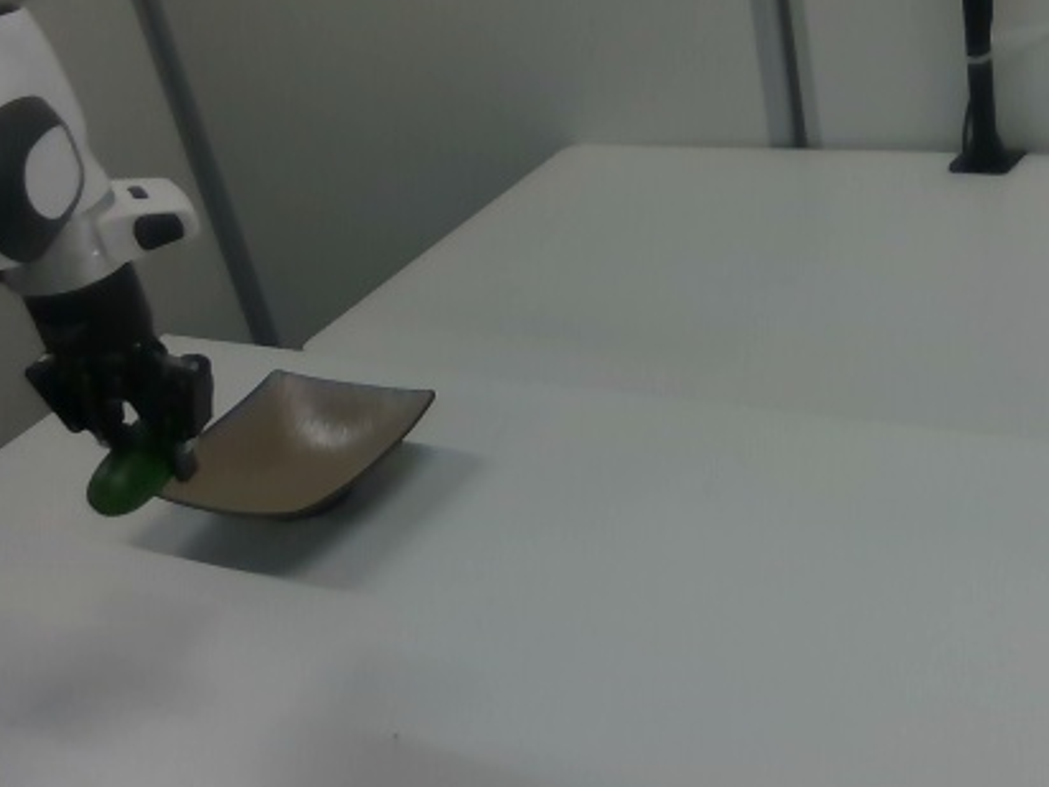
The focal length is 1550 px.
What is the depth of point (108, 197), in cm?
102.1
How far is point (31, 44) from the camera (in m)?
0.947
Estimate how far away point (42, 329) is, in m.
1.052
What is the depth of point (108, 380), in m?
1.099
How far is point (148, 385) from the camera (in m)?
1.094
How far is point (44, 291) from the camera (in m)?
1.015
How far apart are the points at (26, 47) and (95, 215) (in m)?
0.114
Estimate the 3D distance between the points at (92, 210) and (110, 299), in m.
0.065
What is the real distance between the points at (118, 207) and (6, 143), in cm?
13.6
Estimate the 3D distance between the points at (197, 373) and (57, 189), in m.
0.193
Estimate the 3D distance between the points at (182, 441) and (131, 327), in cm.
10.3
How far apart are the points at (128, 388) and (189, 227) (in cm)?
12.5
